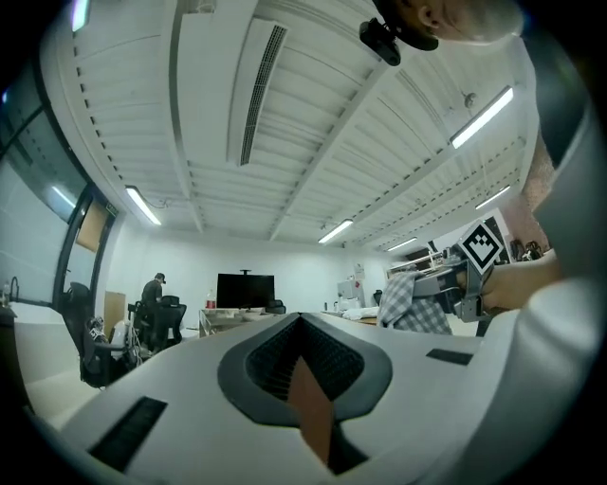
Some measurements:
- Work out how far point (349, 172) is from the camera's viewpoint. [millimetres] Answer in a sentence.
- The range from the camera to point (349, 172) is 2141 millimetres.
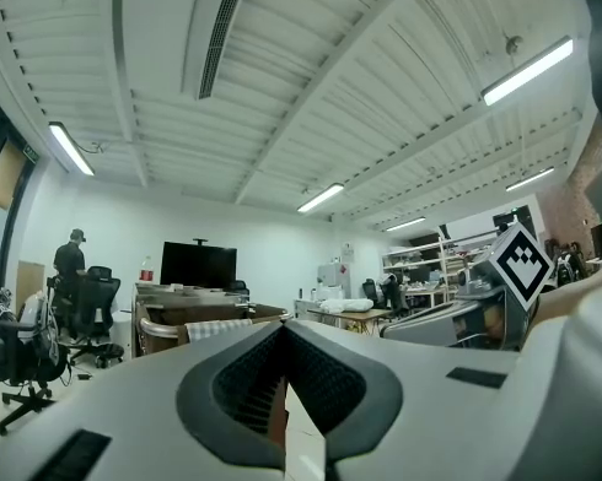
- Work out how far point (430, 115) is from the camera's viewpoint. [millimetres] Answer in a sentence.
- The range from the camera to point (430, 115) is 1816 millimetres.
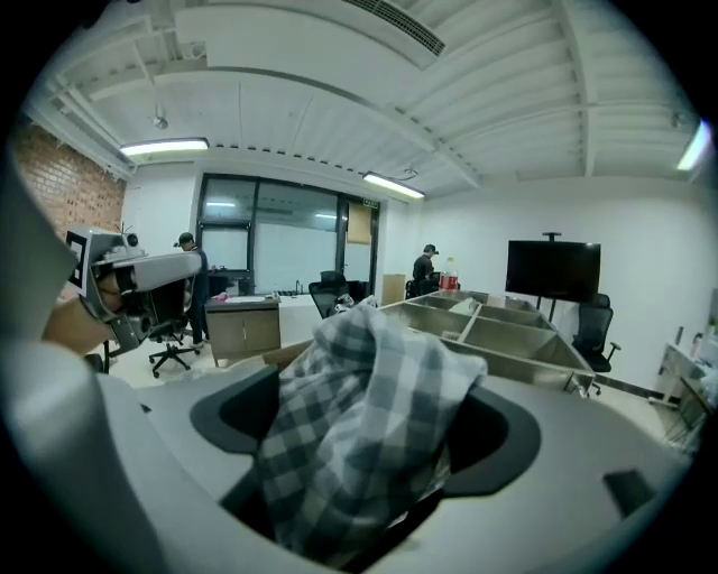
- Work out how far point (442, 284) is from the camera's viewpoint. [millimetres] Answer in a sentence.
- The range from the camera to point (442, 284) is 705 millimetres.
